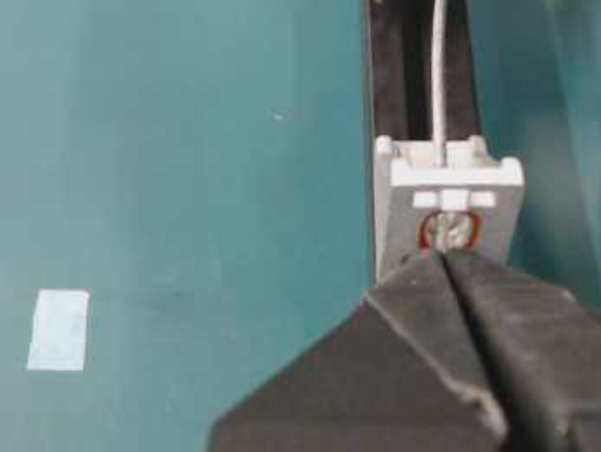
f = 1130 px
> Who's closer to the camera, point column 492, row 297 or point column 258, row 449?
point column 258, row 449
> Who's closer to the camera, point column 51, row 104 or point column 501, row 220?
point column 501, row 220
> Guess how far point column 180, row 260 is from the lens. Answer in centimetres.
23.0 centimetres
> Tell me how far it is between point column 492, row 297 and point column 501, row 220. Answer in centimetres.
5.2 centimetres
> Tell me how far into the scene point column 536, row 248 sits, measured from the camera. Answer in centimetres.
23.1 centimetres
> How far away from the viewer does point column 19, row 70 sit? Answer in centimetres.
26.2 centimetres
